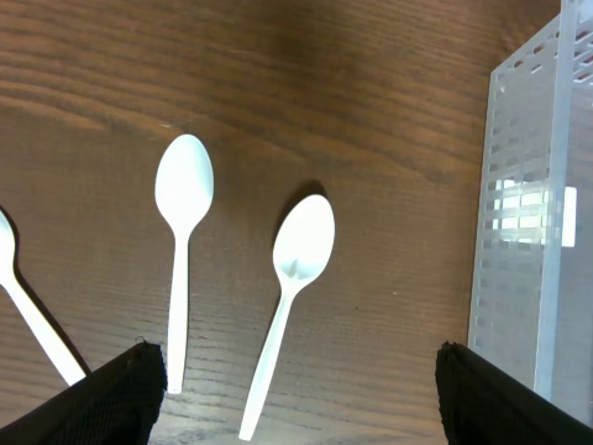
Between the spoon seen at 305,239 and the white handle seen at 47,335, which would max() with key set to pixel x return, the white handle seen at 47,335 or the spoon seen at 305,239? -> the spoon
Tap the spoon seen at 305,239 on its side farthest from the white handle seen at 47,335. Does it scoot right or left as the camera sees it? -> left
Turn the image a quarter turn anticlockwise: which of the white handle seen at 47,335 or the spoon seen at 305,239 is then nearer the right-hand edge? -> the white handle
